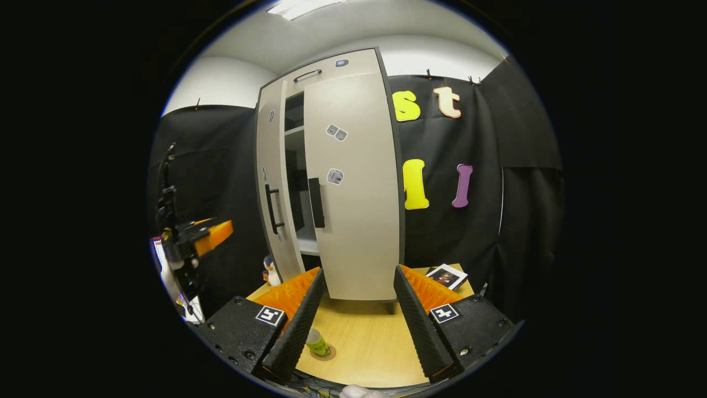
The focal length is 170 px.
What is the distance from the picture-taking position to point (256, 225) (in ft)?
3.19

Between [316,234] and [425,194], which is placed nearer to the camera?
[316,234]

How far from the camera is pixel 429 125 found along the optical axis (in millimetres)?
789

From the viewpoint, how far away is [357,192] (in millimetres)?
427

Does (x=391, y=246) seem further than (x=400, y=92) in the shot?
No

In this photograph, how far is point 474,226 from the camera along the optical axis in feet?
2.82

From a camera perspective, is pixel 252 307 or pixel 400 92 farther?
pixel 400 92

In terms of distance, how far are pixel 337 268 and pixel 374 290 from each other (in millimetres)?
153

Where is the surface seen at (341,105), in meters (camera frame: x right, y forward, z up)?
(-0.035, 0.374, 0.340)

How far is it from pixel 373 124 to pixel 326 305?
792 mm

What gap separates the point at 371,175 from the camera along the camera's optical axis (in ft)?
1.35

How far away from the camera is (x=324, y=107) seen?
0.38 meters

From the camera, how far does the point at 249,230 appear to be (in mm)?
932

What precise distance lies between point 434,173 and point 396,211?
2.017ft

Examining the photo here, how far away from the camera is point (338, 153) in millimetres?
409

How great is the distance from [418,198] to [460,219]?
324mm

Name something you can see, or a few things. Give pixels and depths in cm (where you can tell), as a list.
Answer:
- photo card [446,276]: 56.2 cm
- coaster [332,353]
- wooden table [364,342]
- cabinet [331,177]: 42.6 cm
- penguin toy [270,271]

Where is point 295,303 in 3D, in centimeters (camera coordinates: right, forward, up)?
(-3.8, 8.9, -6.8)
